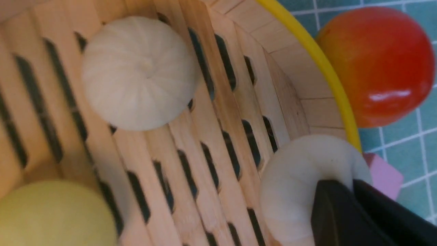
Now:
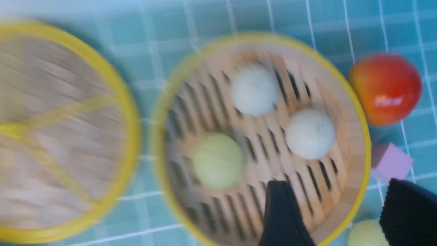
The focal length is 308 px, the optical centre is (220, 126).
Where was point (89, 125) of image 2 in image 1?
out of view
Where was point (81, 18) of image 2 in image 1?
out of view
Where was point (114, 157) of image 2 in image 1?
out of view
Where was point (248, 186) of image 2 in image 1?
out of view
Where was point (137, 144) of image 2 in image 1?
out of view
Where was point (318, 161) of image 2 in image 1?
hidden
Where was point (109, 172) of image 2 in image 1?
out of view
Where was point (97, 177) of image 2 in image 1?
out of view
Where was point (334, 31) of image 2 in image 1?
out of view
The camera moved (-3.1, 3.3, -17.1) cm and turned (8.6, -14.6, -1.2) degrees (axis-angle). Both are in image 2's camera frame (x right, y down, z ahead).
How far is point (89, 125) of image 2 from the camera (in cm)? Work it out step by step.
Match in image 1: out of view, so can't triangulate
Depth by eye ~ 31.4 cm
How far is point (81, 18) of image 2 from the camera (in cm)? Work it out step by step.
Match in image 1: out of view, so can't triangulate
Depth by eye ~ 32.9 cm
